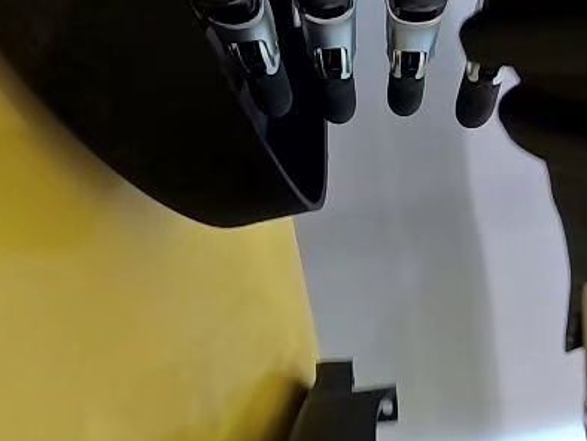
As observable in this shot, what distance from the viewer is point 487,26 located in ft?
0.203

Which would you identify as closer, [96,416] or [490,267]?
[96,416]

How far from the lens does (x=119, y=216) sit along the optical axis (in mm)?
142

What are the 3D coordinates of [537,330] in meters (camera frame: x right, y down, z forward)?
(0.388, 0.175, 0.695)

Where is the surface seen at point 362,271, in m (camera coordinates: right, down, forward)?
(0.111, 0.082, 0.731)

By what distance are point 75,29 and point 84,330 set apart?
68mm

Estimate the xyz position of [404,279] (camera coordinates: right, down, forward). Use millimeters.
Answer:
(177, 94, 721)

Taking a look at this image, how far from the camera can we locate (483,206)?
69.4 centimetres

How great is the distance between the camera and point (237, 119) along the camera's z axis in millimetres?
126

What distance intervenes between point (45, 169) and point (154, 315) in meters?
0.051

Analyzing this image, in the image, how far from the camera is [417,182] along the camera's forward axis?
2.322ft

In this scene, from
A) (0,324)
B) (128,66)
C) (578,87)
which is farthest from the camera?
(128,66)

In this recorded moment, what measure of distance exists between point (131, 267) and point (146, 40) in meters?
0.062

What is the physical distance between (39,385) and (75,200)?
0.045 meters

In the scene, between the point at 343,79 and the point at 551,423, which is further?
the point at 551,423

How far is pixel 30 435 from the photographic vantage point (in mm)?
96

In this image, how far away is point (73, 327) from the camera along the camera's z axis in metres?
0.114

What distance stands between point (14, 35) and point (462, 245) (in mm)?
678

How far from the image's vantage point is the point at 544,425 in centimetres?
70.3

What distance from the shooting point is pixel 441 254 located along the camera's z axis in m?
0.709

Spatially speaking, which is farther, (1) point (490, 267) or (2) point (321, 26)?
(1) point (490, 267)

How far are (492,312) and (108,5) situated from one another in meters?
0.719

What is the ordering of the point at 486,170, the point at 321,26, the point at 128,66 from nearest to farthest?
1. the point at 128,66
2. the point at 321,26
3. the point at 486,170
